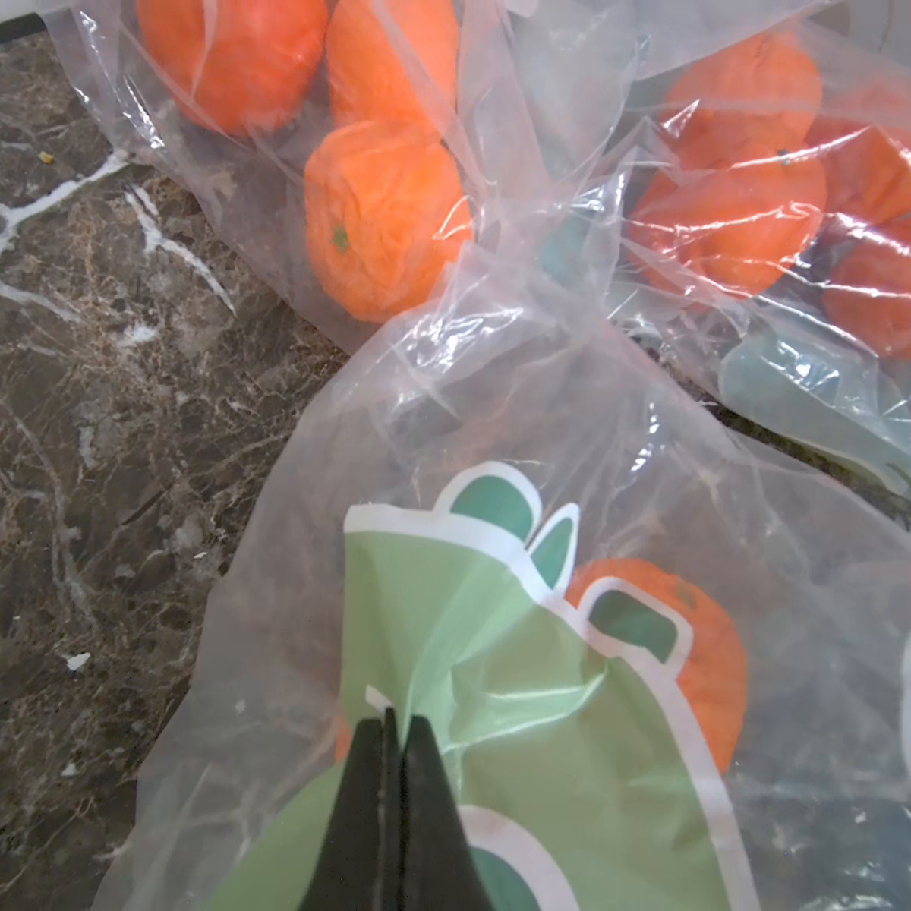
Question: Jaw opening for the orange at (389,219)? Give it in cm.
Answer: 6 cm

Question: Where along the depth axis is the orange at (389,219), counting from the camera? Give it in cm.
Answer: 17 cm

